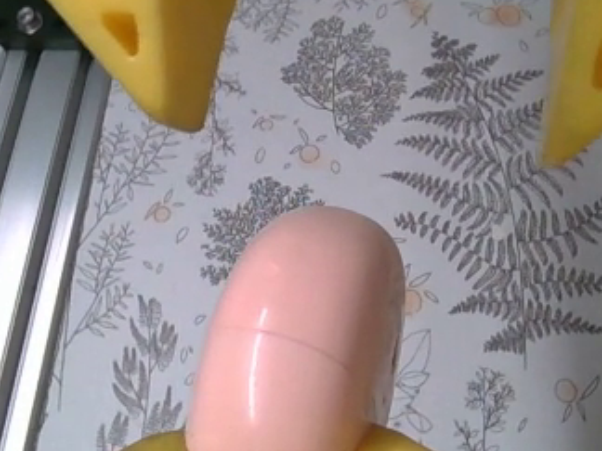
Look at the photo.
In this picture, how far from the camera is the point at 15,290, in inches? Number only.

12.4

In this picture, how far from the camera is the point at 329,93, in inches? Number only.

13.6

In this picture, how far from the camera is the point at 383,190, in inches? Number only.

12.6

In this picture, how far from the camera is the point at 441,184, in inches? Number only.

12.6

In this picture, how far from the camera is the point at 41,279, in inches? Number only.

12.5

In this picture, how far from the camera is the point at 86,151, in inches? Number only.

13.5

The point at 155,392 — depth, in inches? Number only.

11.5

